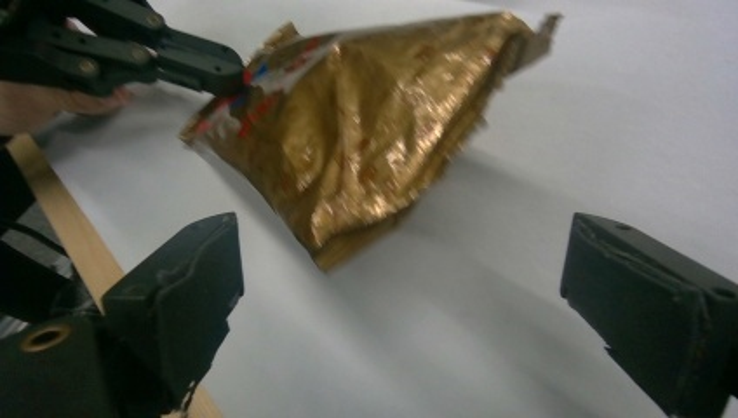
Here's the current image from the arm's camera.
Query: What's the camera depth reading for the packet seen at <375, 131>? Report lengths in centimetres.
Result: 11.1
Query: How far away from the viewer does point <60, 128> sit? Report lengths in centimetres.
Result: 27.6
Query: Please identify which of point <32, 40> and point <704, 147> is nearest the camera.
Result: point <704, 147>
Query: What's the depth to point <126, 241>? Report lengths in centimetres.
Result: 21.0
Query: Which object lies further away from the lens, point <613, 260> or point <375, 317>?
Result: point <375, 317>
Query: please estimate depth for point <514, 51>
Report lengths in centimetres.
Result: 10.9
